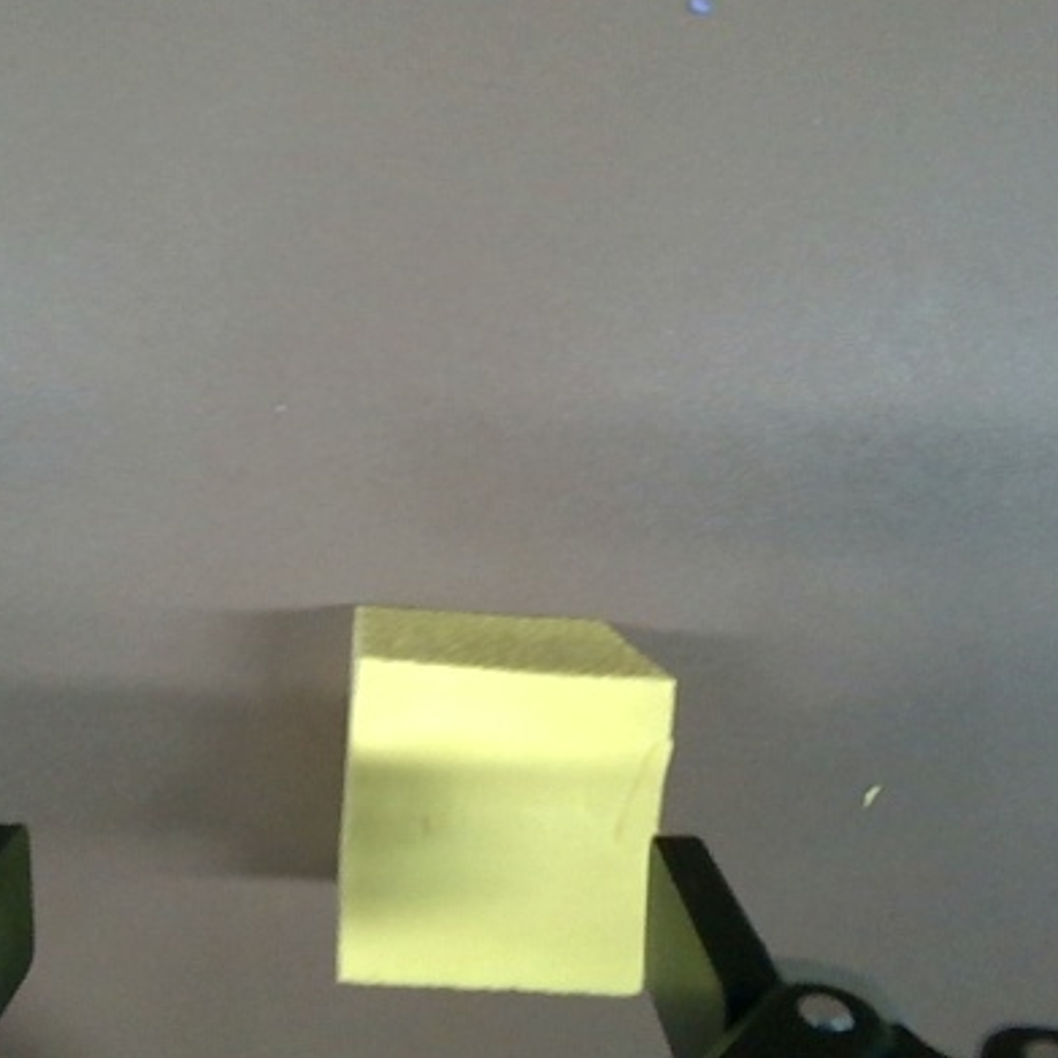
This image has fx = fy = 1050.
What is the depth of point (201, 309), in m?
0.25
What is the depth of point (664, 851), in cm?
14.3
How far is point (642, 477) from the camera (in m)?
0.25
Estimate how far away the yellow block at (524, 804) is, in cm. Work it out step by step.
Real size ≈ 6.0 cm
Edges: (346, 793), (659, 814)
Size in the image = √((659 - 346)² + (814 - 793)²) = 314 px
Distance = focal length × real size / size in the image = 1050 × 6.0 / 314 = 20.1 cm
